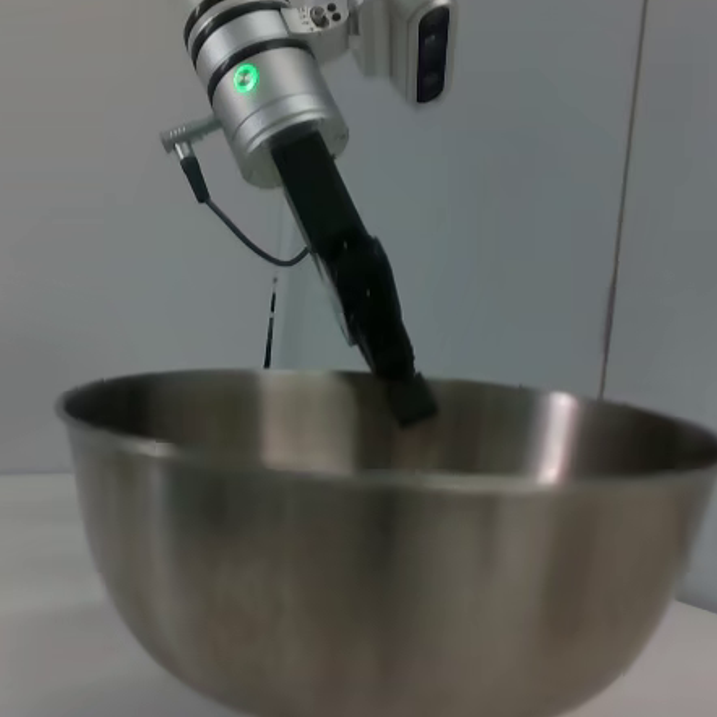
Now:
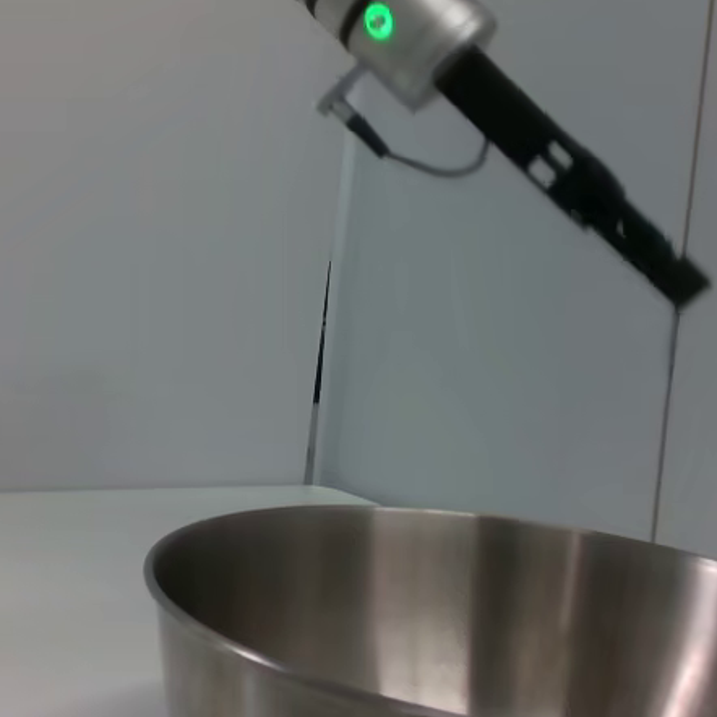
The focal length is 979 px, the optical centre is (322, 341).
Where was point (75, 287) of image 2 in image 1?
[23, 272]
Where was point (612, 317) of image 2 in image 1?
[551, 301]
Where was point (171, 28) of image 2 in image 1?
[118, 13]
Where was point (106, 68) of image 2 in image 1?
[53, 52]
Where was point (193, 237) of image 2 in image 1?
[142, 222]
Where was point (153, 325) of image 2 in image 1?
[102, 309]
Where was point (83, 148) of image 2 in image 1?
[30, 132]
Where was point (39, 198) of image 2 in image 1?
out of view
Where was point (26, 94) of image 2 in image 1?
out of view
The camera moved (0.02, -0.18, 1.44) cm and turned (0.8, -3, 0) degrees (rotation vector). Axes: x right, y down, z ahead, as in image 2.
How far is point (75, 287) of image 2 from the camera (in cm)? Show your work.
Match in image 1: (23, 272)
Lens distortion: small
Without the rotation = (23, 272) rotated by (-0.8, 3, 0) degrees = (78, 287)
Shift in x = 78 − 75 = 3 px, too small to triangulate
Depth by eye ≈ 81.1 cm
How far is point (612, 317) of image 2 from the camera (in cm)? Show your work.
Match in image 1: (551, 301)
Lens distortion: small
Without the rotation = (551, 301) rotated by (-0.8, 3, 0) degrees = (606, 314)
Shift in x = 606 − 612 = -6 px, too small to triangulate
Depth by eye ≈ 72.2 cm
